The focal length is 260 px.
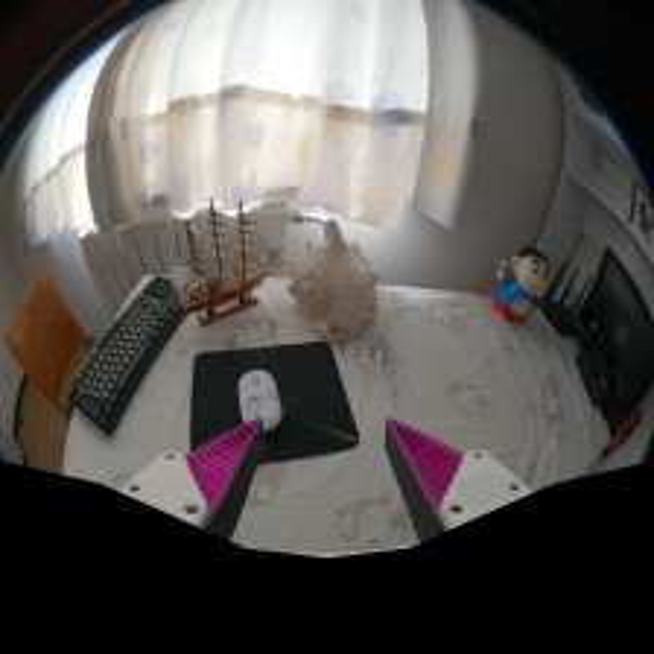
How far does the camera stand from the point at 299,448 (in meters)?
0.330

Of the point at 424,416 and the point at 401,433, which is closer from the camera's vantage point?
the point at 401,433

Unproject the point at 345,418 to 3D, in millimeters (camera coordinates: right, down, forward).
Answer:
(28, 142, 372)

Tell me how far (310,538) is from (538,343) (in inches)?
29.19

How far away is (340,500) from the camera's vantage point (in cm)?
28.3

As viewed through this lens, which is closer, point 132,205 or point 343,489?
point 343,489

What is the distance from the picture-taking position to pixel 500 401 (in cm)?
41.4

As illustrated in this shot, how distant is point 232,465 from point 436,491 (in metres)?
0.087

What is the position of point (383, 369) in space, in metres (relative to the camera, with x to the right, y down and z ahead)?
(0.102, 0.078, 0.448)

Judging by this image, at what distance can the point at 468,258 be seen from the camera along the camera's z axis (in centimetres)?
83.0

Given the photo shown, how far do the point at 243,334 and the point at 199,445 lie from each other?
224mm

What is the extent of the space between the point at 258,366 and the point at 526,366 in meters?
0.618

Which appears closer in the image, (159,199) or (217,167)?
(217,167)

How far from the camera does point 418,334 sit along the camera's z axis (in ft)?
1.709

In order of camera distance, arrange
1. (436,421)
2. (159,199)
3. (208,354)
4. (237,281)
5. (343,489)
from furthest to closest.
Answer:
1. (159,199)
2. (237,281)
3. (208,354)
4. (436,421)
5. (343,489)

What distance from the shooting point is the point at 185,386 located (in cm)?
36.4

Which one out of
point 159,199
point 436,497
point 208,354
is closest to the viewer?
point 436,497

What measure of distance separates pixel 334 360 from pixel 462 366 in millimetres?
269

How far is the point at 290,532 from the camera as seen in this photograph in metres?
0.242

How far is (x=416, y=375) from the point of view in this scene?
1.463 feet

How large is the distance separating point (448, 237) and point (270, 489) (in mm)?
875

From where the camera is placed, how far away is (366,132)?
18.24 inches

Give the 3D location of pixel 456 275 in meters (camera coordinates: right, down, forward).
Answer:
(0.501, -0.194, 0.886)
